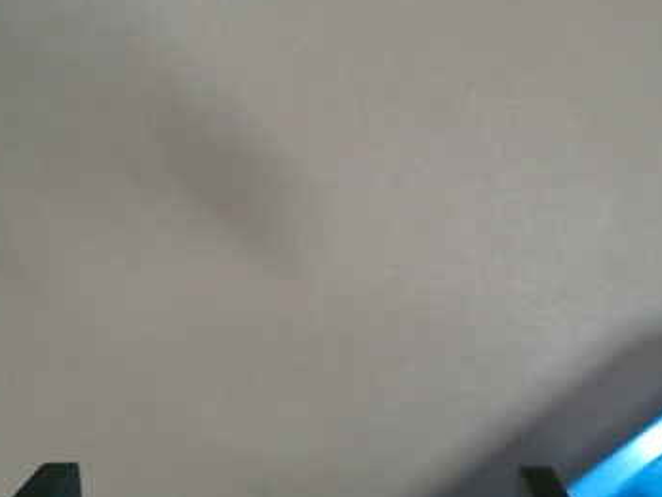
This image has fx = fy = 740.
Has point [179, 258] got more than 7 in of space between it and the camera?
yes
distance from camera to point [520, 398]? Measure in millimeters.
~278 mm
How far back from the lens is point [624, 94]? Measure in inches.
~10.1 in
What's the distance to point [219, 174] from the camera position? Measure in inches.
~9.9 in
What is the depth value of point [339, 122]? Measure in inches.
~9.9 in
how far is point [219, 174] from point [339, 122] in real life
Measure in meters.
~0.044 m
